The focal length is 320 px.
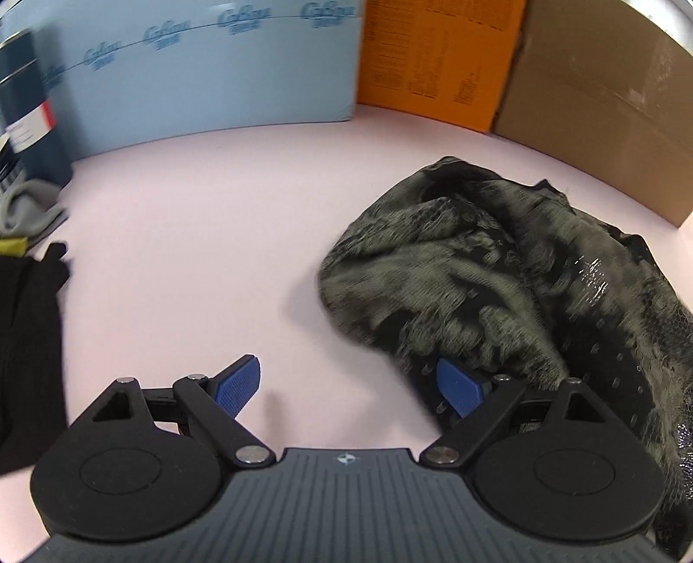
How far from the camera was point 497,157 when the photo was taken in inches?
14.04

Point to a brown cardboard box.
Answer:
(607,113)

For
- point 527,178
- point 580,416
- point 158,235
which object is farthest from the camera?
point 527,178

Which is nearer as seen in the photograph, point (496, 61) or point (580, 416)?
point (580, 416)

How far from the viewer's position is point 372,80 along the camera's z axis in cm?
37.0

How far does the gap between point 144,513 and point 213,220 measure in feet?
0.803

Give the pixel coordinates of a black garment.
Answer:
[26,338]

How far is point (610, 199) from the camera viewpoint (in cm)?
34.8

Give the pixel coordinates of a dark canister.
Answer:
(26,113)

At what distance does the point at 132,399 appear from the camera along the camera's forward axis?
0.248 feet

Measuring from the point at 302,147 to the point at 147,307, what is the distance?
22.9 cm

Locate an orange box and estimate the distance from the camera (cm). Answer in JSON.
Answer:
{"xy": [438, 56], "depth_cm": 31.8}

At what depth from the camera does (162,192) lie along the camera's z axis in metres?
0.268

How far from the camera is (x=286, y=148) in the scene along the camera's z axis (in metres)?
0.321

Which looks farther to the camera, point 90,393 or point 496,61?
point 496,61

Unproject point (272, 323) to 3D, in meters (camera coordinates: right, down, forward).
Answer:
(-0.049, 0.023, 0.198)

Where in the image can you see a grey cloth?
[26, 208]

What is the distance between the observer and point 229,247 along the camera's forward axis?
23.2 cm

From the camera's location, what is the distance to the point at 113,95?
0.251m

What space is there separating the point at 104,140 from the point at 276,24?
0.267m

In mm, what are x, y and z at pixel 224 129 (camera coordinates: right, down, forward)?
(-156, -196, 344)

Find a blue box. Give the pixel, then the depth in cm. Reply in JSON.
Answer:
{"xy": [208, 74], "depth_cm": 27.5}

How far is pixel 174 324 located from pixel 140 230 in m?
0.112
